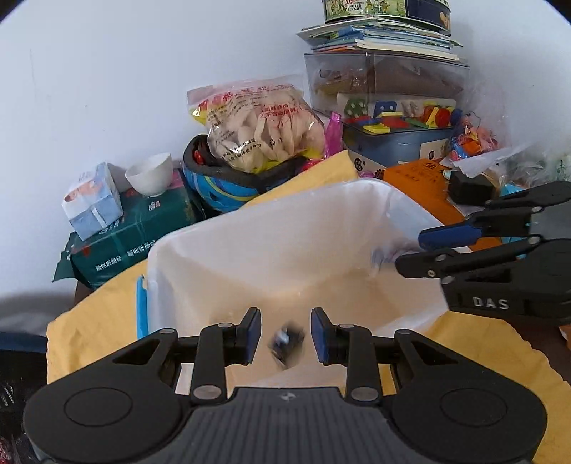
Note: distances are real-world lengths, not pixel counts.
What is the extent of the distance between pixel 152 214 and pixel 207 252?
216 millimetres

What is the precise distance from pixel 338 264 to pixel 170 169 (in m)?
0.359

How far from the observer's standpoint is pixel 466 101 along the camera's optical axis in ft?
1.376

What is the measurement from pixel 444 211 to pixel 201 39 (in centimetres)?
57.7

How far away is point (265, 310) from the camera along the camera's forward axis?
13.42 inches

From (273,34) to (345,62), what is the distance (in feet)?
0.732

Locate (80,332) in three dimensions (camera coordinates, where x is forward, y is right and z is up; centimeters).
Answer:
(29.9, -30.7, -11.8)

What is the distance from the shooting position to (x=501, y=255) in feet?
0.350

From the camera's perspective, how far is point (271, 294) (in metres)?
0.349

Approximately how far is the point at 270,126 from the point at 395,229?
29.1cm

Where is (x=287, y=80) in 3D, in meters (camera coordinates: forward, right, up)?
(0.548, 0.006, 0.417)

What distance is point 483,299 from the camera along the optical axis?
101mm

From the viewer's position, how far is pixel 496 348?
0.792 feet

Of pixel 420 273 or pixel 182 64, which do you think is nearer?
pixel 420 273

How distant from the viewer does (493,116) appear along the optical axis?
0.383 m

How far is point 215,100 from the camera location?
0.486m

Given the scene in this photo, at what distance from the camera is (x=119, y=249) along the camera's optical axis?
41.1cm

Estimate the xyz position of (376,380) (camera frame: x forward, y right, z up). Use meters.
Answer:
(0.065, 0.025, -0.035)

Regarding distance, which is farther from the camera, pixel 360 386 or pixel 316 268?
pixel 316 268

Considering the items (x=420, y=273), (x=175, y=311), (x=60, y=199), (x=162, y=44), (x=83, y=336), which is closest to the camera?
(x=420, y=273)

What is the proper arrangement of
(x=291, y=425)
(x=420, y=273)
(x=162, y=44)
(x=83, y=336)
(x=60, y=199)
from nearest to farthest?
(x=291, y=425), (x=420, y=273), (x=83, y=336), (x=162, y=44), (x=60, y=199)

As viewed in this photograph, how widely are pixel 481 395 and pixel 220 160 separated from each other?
47.6 centimetres

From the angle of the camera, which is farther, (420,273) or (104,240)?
(104,240)
